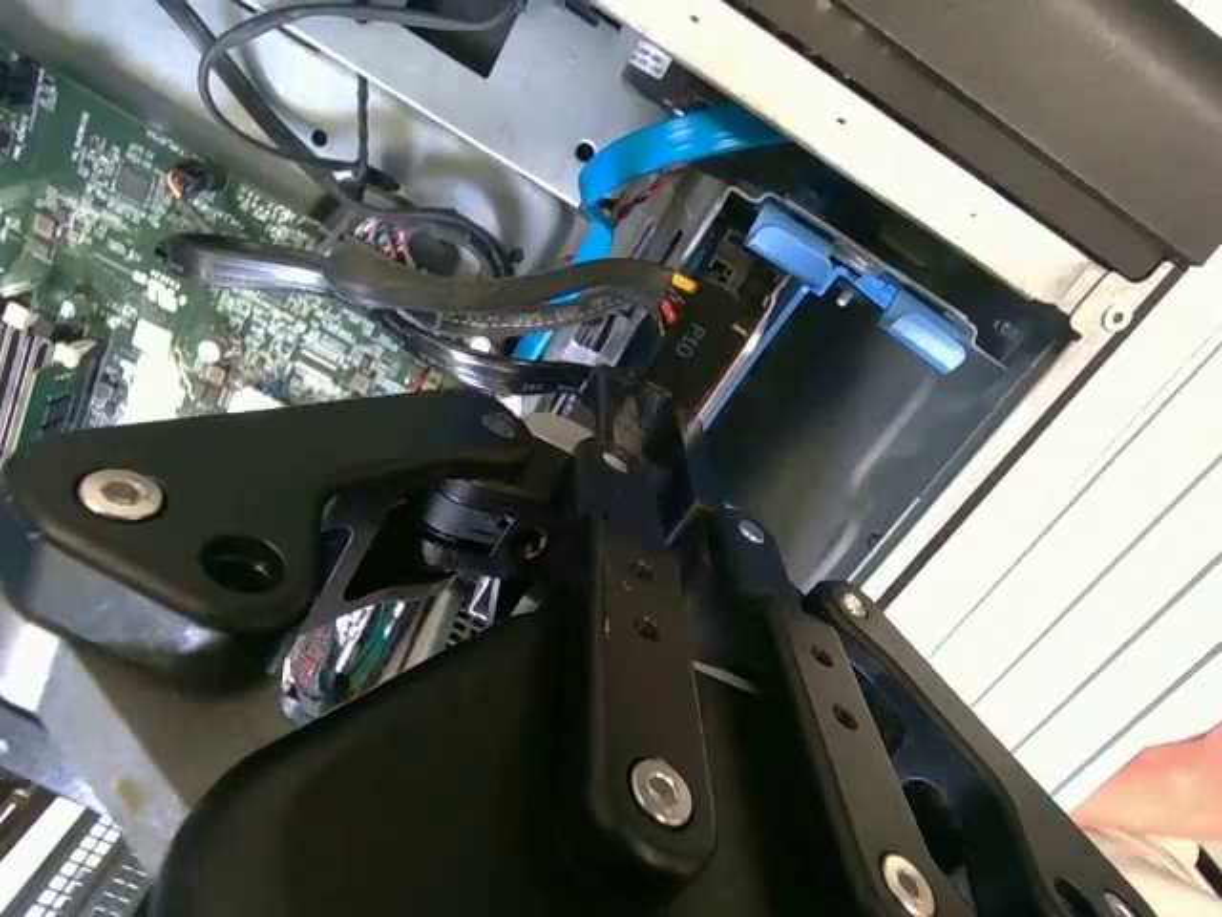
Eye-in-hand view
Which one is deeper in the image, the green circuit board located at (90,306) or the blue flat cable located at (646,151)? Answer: the green circuit board
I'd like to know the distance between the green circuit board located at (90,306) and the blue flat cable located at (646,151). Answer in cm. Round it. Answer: 26 cm
